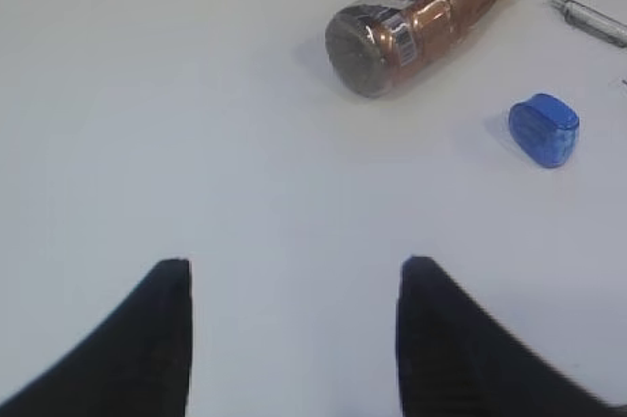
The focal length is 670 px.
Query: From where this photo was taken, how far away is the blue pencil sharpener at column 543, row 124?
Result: The depth is 38.0 cm.
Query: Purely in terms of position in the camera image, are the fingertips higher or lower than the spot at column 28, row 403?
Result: The fingertips are higher in the camera image.
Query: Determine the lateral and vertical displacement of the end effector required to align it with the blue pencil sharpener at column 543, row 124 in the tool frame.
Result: Go 14.4 cm right and 6.0 cm down.
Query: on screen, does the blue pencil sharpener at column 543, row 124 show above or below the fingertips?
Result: In the photo, the blue pencil sharpener at column 543, row 124 is above the fingertips.
